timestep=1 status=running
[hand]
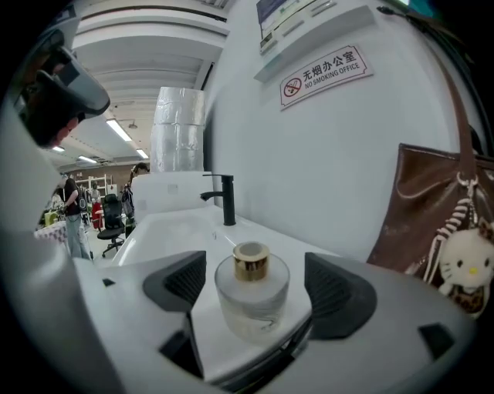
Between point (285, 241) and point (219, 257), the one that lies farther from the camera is point (285, 241).
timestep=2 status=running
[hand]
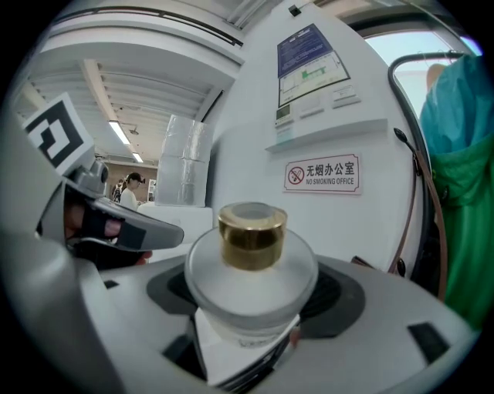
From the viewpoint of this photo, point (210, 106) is 1.451 meters away.
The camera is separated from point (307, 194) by 0.352 meters.
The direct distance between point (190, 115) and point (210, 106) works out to 0.802 meters.
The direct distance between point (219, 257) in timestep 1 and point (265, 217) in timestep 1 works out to 0.202 meters.
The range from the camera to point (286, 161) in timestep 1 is 0.301 meters.
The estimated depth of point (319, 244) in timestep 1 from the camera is 0.229 meters.
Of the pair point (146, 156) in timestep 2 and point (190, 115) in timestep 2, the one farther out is point (146, 156) in timestep 2.
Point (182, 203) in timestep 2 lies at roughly 0.742 meters from the camera.
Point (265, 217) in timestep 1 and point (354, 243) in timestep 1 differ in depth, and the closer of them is point (354, 243) in timestep 1.
